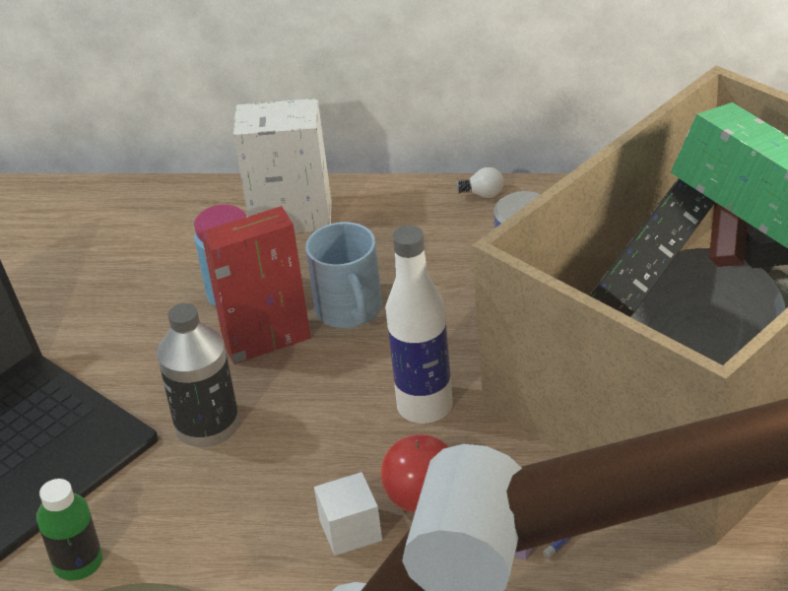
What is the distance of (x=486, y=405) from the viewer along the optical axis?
176.7cm

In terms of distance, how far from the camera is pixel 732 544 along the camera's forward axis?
1.601 metres

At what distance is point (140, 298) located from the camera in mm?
1955

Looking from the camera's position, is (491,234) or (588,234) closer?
(491,234)

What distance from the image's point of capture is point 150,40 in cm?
206.8

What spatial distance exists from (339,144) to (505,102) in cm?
22.5

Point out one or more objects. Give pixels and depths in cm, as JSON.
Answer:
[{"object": "box", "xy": [284, 161], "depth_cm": 195.5}]

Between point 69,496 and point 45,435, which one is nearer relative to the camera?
point 69,496

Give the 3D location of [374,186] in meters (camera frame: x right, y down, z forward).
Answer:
(-0.024, -0.136, 2.084)

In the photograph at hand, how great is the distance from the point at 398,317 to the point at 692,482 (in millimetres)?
455

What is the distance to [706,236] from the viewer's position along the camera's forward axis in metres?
1.950

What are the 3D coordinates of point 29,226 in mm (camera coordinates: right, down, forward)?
(-456, -87, 2082)

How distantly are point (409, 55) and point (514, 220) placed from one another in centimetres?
45.4

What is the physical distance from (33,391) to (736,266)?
77.2 cm

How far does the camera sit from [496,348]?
169.4 cm

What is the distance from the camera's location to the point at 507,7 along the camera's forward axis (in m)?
1.979

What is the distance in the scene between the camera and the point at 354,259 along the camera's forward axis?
1.915 meters

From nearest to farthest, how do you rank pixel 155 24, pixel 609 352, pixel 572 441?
pixel 609 352
pixel 572 441
pixel 155 24
